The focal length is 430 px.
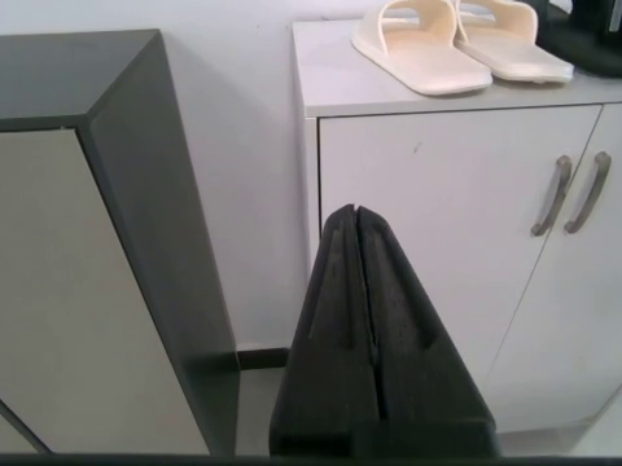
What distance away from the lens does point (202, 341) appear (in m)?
0.50

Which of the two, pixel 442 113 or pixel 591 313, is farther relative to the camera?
pixel 591 313

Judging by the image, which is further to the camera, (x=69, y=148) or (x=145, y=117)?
(x=145, y=117)

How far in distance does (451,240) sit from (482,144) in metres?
0.08

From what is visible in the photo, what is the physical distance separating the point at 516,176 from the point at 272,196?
31.4cm

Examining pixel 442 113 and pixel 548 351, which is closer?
pixel 442 113

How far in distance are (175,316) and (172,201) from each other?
112 mm

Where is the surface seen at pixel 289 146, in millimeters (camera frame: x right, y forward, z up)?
(-26, 501, 102)

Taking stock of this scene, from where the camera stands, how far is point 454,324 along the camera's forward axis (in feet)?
1.32

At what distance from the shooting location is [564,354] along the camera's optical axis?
0.45 meters

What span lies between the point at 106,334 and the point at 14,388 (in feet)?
0.46

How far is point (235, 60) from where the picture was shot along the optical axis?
44.0 cm

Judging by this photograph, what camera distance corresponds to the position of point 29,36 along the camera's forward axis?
401 millimetres

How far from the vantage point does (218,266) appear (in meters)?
0.61

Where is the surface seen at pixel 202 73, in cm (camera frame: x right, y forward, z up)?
(-11.4, 44.5, 16.8)

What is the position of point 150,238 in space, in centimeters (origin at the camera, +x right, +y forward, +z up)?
(-13.2, 34.8, -0.5)

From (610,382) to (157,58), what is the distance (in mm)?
624

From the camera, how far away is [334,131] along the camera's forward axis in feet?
0.87

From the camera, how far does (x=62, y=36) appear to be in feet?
1.31

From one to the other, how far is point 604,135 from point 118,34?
42.0cm

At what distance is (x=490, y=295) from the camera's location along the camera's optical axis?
0.38m
